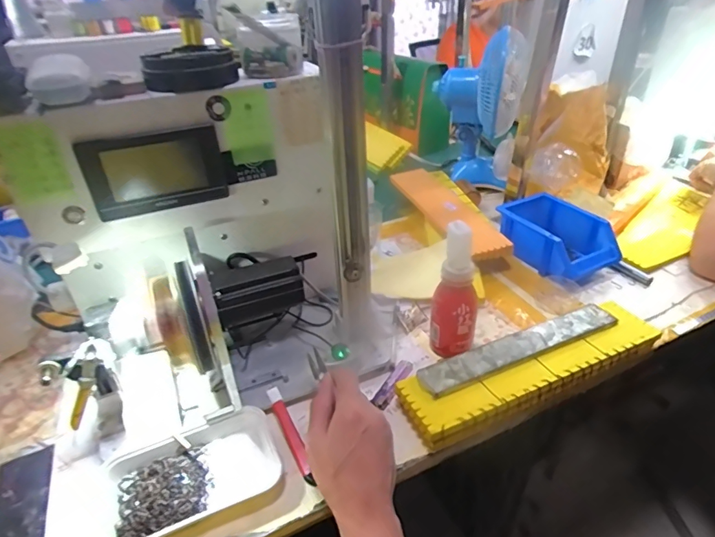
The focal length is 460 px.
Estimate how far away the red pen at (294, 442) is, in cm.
52.1
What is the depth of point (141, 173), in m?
0.501
